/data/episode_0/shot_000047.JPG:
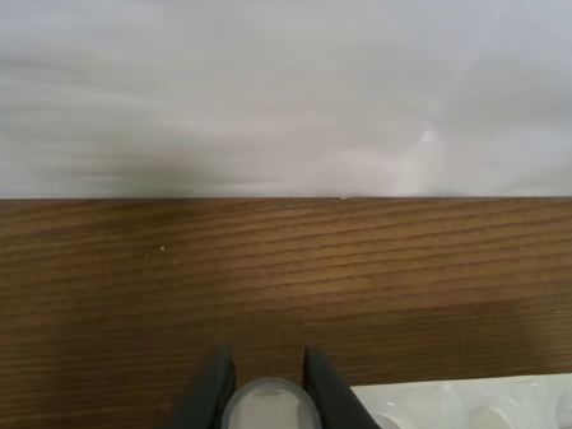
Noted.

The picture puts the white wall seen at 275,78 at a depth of 20 centimetres.
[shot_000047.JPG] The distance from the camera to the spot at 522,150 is 26 centimetres.
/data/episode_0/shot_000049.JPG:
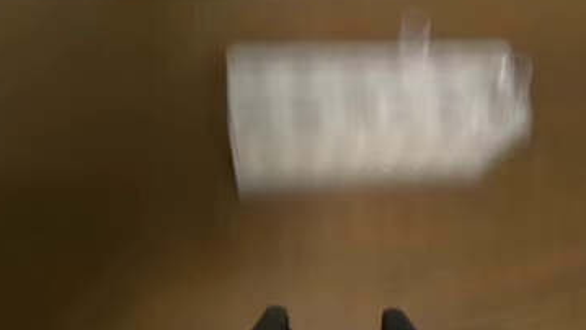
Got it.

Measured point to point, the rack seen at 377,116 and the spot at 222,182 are 13 centimetres apart.
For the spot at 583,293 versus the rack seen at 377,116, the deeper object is the spot at 583,293.
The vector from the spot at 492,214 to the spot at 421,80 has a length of 13 centimetres.
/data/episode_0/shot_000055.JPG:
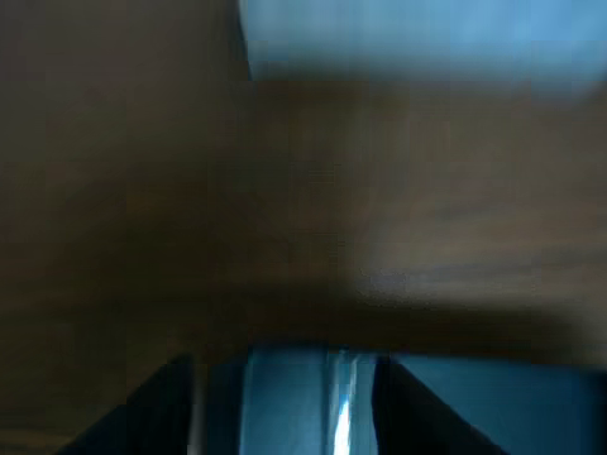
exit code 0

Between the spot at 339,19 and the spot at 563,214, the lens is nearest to the spot at 339,19.
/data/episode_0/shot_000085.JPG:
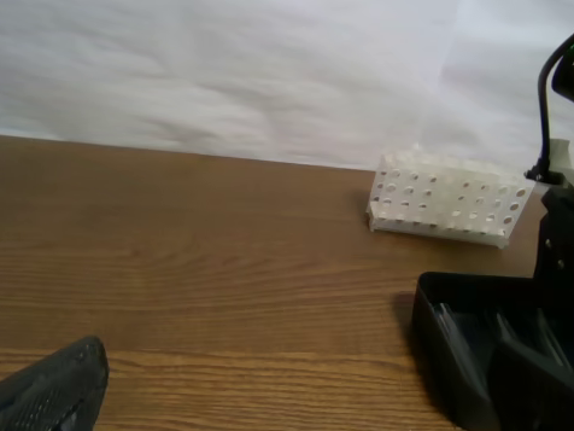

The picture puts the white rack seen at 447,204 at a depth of 48 centimetres.
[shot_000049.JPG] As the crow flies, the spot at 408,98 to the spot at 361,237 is 11 centimetres.
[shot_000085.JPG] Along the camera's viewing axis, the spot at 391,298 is 39 centimetres out.
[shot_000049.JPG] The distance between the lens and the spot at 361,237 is 37 centimetres.
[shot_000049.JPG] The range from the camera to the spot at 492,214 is 38 centimetres.
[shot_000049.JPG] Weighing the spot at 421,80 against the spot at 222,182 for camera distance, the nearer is the spot at 421,80.
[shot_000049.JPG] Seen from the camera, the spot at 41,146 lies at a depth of 38 centimetres.
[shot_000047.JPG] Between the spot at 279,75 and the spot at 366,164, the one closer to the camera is the spot at 279,75.
